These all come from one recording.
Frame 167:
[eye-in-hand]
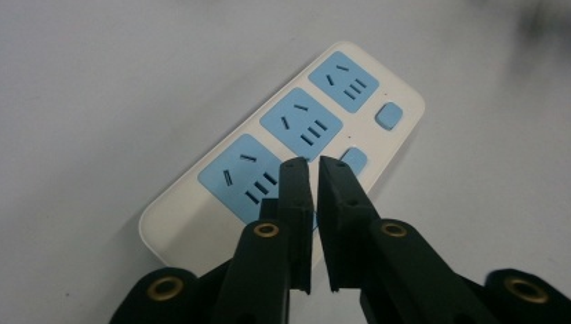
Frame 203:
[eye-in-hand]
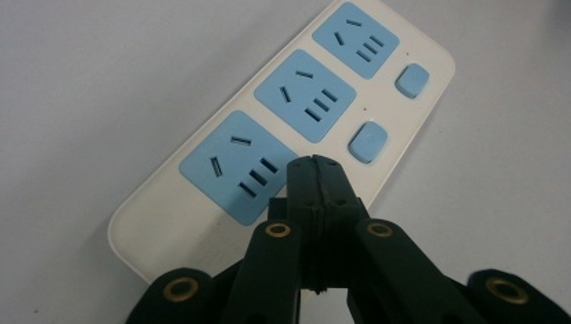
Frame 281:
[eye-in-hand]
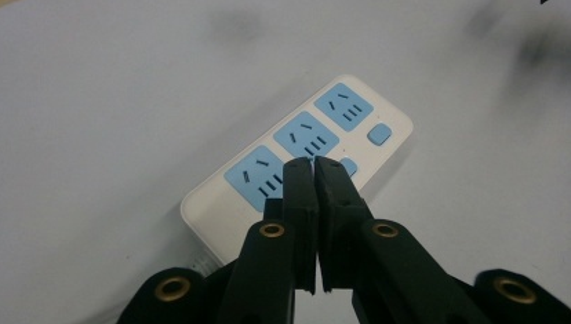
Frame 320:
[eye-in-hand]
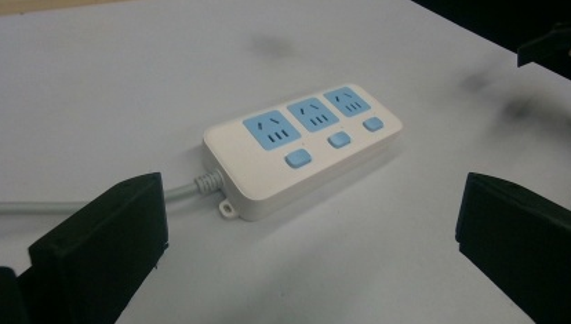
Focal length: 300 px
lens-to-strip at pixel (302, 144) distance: 8.8 inches
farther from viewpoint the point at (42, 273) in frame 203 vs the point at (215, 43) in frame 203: the point at (215, 43) in frame 203
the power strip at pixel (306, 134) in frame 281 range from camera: 8.0 inches
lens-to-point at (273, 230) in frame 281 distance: 2.8 inches
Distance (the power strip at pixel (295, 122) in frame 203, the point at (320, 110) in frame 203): 0.5 inches
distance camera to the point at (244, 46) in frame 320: 13.8 inches
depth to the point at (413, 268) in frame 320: 8.3 inches
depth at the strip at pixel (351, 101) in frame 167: 6.7 inches
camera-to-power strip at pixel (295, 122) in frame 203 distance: 4.9 inches
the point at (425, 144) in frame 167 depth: 8.2 inches
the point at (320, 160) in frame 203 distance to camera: 4.3 inches
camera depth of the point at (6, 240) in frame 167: 5.3 inches
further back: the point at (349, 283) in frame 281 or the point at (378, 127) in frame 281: the point at (378, 127) in frame 281
